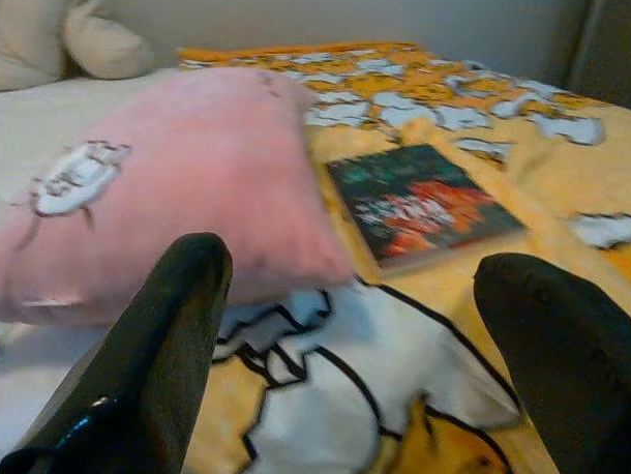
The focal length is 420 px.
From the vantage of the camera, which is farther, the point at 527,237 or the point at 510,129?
the point at 510,129

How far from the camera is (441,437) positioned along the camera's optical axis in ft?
0.964

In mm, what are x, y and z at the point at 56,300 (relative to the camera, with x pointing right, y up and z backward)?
(-165, -40, -268)

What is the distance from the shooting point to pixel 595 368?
66mm

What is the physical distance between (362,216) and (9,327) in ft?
1.043

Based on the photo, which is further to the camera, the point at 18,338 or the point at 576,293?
the point at 18,338

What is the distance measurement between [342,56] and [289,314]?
1056mm

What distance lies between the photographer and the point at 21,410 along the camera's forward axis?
301 mm

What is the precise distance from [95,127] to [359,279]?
25.4 centimetres

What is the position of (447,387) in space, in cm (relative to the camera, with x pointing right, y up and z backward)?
(9.4, -10.7, -29.9)

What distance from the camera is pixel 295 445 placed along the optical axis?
276 millimetres

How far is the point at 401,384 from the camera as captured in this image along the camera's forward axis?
0.294 meters

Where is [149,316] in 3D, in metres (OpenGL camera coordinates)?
(-0.027, -0.013, -0.068)

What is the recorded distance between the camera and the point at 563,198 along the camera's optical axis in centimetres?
46.3

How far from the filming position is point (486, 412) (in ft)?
0.983

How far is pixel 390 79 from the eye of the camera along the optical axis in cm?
96.1

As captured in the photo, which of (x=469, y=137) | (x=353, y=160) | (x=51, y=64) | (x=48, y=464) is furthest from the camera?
(x=51, y=64)

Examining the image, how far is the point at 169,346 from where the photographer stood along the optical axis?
0.067 meters

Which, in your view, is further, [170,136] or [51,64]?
[51,64]

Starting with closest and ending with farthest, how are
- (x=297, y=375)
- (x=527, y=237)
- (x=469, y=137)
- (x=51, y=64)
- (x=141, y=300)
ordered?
(x=141, y=300), (x=297, y=375), (x=527, y=237), (x=469, y=137), (x=51, y=64)

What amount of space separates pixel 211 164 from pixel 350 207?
17.4 cm

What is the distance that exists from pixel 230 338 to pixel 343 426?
99 mm

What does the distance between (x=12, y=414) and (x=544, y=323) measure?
1.166 ft
